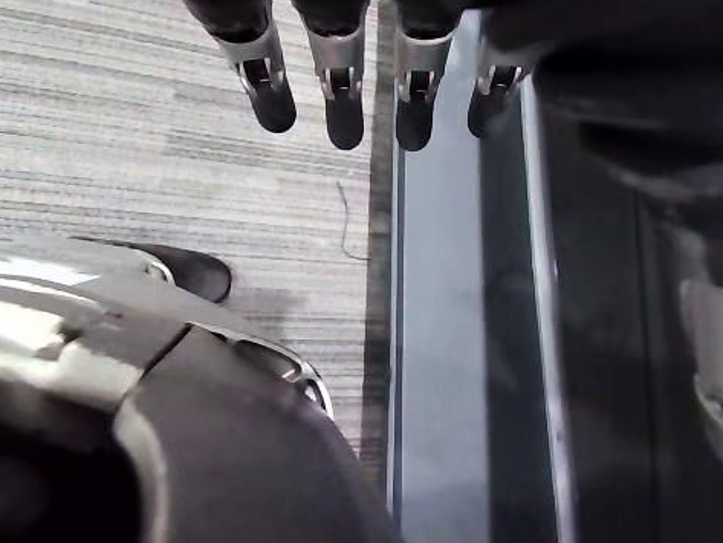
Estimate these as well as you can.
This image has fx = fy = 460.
How far is the spot at column 291, row 176 from where the picture was taken? A rough figure will do.
Answer: The spot at column 291, row 176 sits 59 cm from the camera.
Give me the depth of the spot at column 387, row 303. A rough figure will do.
Answer: From where the picture was taken, the spot at column 387, row 303 is about 47 cm away.
Give an estimate of the distance between the spot at column 387, row 303 and the spot at column 560, row 78. A rough figure will do.
Answer: The distance from the spot at column 387, row 303 to the spot at column 560, row 78 is 40 cm.
